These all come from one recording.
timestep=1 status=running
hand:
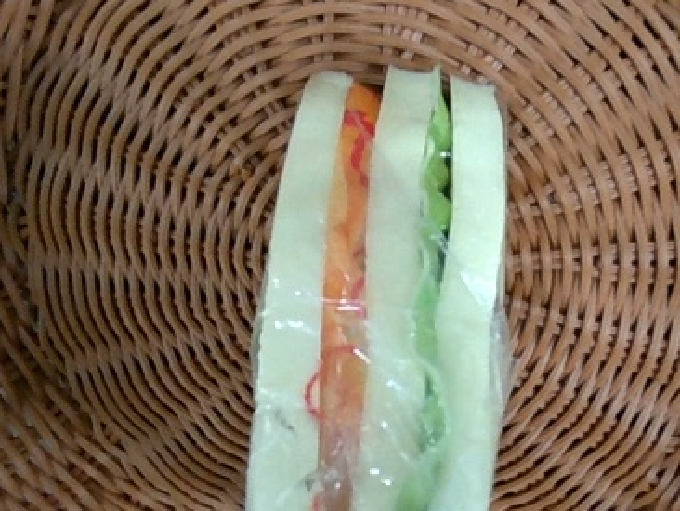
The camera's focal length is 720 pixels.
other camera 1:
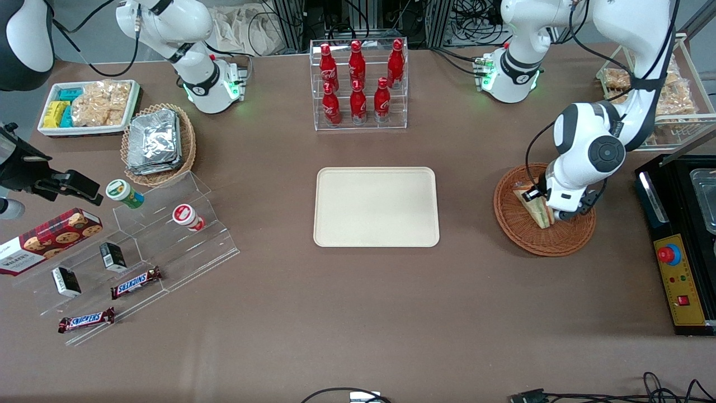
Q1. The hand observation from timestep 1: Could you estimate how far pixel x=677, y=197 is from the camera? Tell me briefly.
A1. From the lens, pixel x=677, y=197 is about 184 millimeters away.

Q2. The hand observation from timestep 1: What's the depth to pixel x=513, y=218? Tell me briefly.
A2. The z-distance from the camera to pixel x=513, y=218 is 197 millimeters.

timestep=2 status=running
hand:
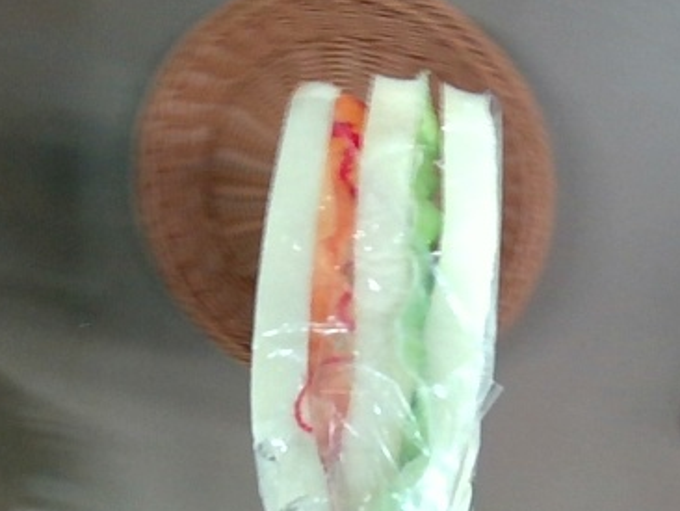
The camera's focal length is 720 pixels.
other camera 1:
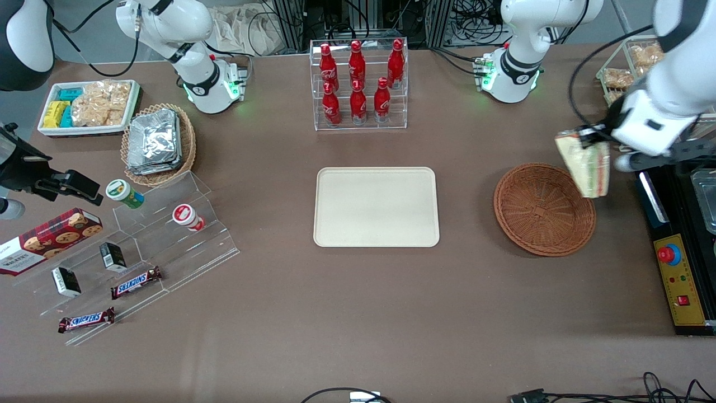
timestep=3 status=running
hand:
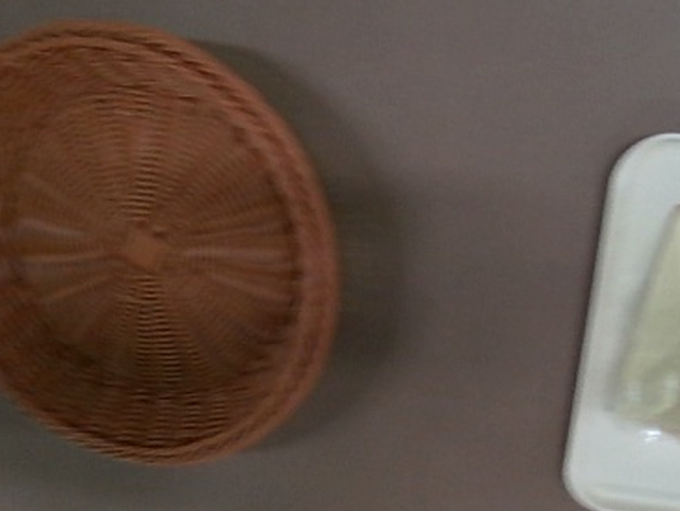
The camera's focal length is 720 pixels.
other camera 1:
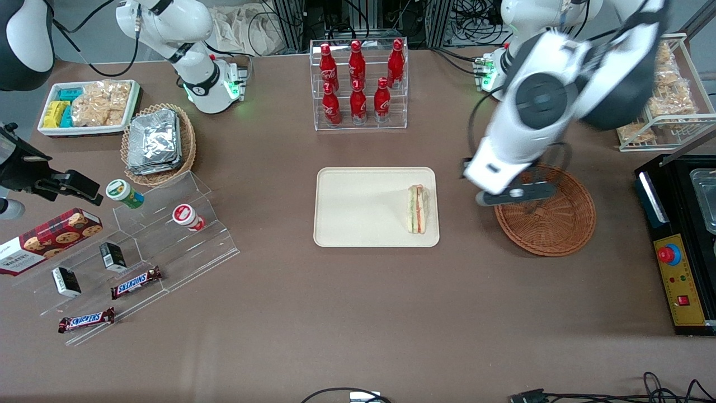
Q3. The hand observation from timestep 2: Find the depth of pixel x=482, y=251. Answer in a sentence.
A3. Relative to the camera, pixel x=482, y=251 sits at a depth of 135 millimeters.

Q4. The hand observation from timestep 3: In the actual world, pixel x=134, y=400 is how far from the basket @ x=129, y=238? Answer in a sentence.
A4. The actual distance between pixel x=134, y=400 and the basket @ x=129, y=238 is close to 121 millimeters.

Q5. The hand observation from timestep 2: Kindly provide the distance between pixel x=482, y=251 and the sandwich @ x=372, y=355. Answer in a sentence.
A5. A straight line from pixel x=482, y=251 to the sandwich @ x=372, y=355 would be 29 millimeters long.

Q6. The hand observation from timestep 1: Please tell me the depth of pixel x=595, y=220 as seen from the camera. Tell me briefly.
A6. Pixel x=595, y=220 has a depth from the camera of 191 millimeters.

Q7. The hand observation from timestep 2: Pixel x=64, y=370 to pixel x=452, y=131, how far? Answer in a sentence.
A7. In the real scene, pixel x=64, y=370 and pixel x=452, y=131 are separated by 591 millimeters, point to point.

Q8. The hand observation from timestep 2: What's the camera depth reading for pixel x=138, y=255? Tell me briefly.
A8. The photo places pixel x=138, y=255 at a depth of 617 millimeters.

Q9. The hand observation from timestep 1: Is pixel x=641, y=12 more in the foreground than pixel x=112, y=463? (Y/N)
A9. Y.

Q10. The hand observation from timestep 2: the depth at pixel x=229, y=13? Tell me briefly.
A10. Measured from the camera, pixel x=229, y=13 is 503 millimeters away.

